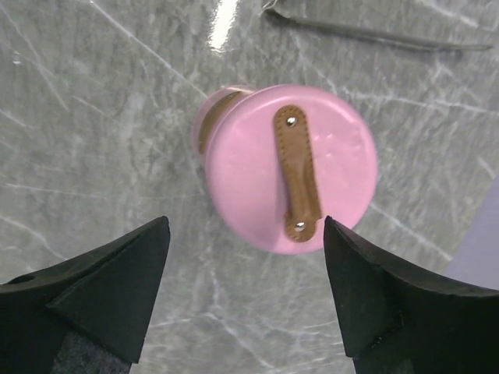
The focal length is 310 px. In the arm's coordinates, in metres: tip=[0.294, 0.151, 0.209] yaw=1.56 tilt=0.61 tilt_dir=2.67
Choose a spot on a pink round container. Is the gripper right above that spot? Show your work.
Pink round container: pixel (236, 138)
Going straight down, the gripper lands at: (228, 196)
Gap right in the picture ≈ 0.006 m
Gap up in the picture ≈ 0.034 m
Picture right, in the arm's axes = (cos(yaw), sin(yaw)) = (cos(1.56), sin(1.56)) = (0.011, 1.000)
Picture up, in the arm's axes = (-sin(yaw), cos(yaw)) = (-1.000, 0.011)
Move = gap right · picture right + gap up · picture up = 0.006 · (0.011, 1.000) + 0.034 · (-1.000, 0.011) = (-0.034, 0.006) m
New position = tip + move = (0.294, 0.151) + (-0.034, 0.006) = (0.260, 0.157) m
Length of the move = √((-0.034)² + 0.006²) = 0.035 m
Lined up (within 0.02 m)? 0.035 ≥ 0.02, so no
